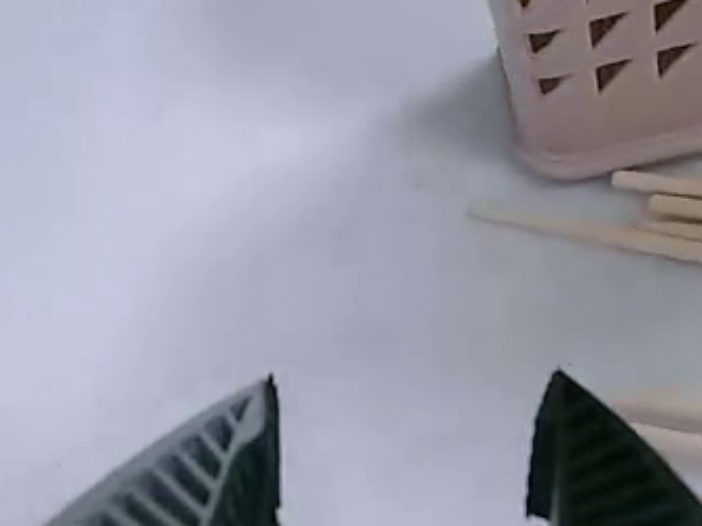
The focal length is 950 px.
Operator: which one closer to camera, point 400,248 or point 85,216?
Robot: point 400,248
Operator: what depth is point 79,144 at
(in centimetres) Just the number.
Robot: 34.8
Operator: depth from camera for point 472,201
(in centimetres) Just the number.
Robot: 28.3
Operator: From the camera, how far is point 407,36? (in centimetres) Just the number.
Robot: 32.7
